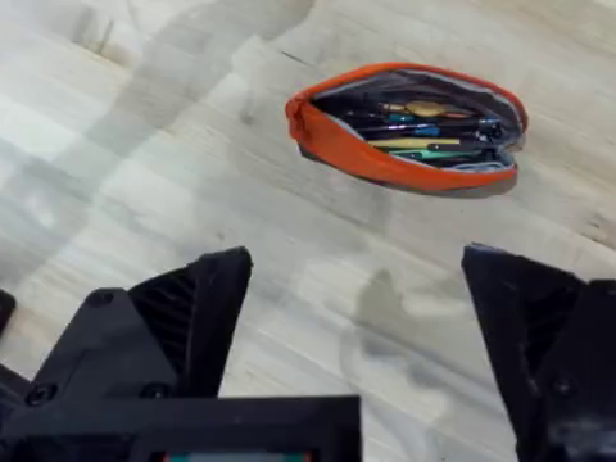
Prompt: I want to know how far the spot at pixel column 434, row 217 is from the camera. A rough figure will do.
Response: Close to 474 mm.

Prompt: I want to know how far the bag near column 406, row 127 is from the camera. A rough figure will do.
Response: Close to 446 mm.

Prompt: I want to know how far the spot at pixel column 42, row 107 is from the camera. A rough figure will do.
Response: Close to 575 mm.

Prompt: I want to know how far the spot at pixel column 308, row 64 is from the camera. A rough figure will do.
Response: Close to 513 mm.

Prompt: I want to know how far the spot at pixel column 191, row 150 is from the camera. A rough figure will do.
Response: Close to 534 mm.

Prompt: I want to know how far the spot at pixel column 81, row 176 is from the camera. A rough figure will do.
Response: Close to 559 mm.

